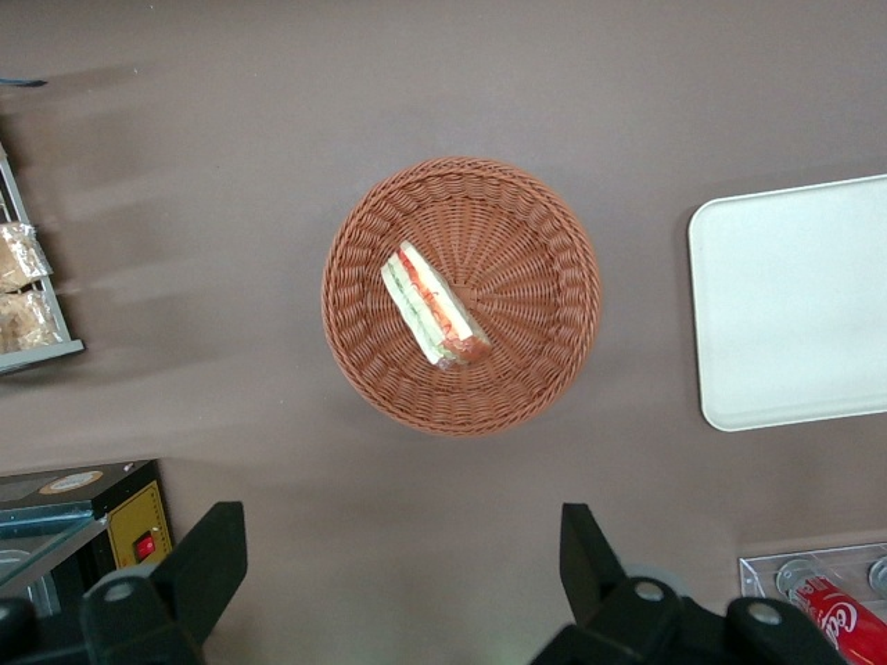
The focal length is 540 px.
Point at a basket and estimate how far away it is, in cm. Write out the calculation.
Position in the image: (506, 243)
Opposite edges: (446, 434), (476, 158)
Span in pixels = √((476 - 446)² + (434 - 158)²) = 278 px
Physical span ≈ 29.3 cm
Depth = focal length · physical span / span in pixels = 540 · 29.3 / 278 = 56.9 cm
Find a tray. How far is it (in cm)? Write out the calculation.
Position in the image: (790, 262)
Opposite edges: (786, 189), (803, 420)
Span in pixels = √((803 - 786)² + (420 - 189)²) = 232 px
Physical span ≈ 26.4 cm
Depth = focal length · physical span / span in pixels = 540 · 26.4 / 232 = 61.4 cm
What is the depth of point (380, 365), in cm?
61.4
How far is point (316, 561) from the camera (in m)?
0.676
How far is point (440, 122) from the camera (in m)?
0.589
